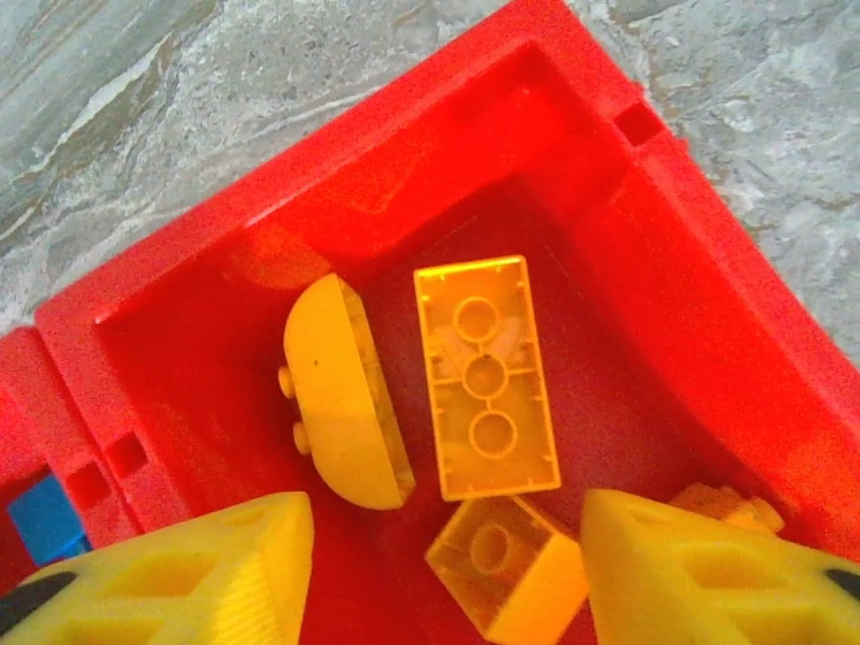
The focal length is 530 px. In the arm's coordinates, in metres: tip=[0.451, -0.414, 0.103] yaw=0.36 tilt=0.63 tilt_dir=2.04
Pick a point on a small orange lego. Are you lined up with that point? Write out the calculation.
Small orange lego: at (518, 571)
Where the gripper would land if lowered vertically: (455, 493)
Offset right in the picture: about 0.015 m
Offset up in the picture: about -0.021 m
Picture right, in the arm's axes = (cos(yaw), sin(yaw)) = (cos(0.36), sin(0.36)) = (0.936, 0.352)
Picture up, in the arm's axes = (-sin(yaw), cos(yaw)) = (-0.352, 0.936)
Move = offset right * picture right + offset up * picture up = 0.015 * (0.936, 0.352) + (-0.021) * (-0.352, 0.936) = (0.021, -0.014) m
New position = tip + move = (0.451, -0.414) + (0.021, -0.014) = (0.472, -0.428) m
Length of the move = sqrt(0.021^2 + (-0.014)^2) = 0.025 m
Lined up (within 0.02 m)? 0.025 >= 0.02, so no
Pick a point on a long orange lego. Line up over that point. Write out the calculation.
Long orange lego: at (484, 383)
Where the gripper would land if lowered vertically: (455, 493)
Offset right in the picture: about 0.007 m
Offset up in the picture: about 0.026 m
Picture right, in the arm's axes = (cos(yaw), sin(yaw)) = (cos(0.36), sin(0.36)) = (0.936, 0.352)
Picture up, in the arm's axes = (-sin(yaw), cos(yaw)) = (-0.352, 0.936)
Move = offset right * picture right + offset up * picture up = 0.007 * (0.936, 0.352) + 0.026 * (-0.352, 0.936) = (-0.003, 0.027) m
New position = tip + move = (0.451, -0.414) + (-0.003, 0.027) = (0.448, -0.387) m
Length of the move = sqrt((-0.003)^2 + 0.027^2) = 0.027 m
Already lined up (within 0.02 m)? 0.027 >= 0.02, so no
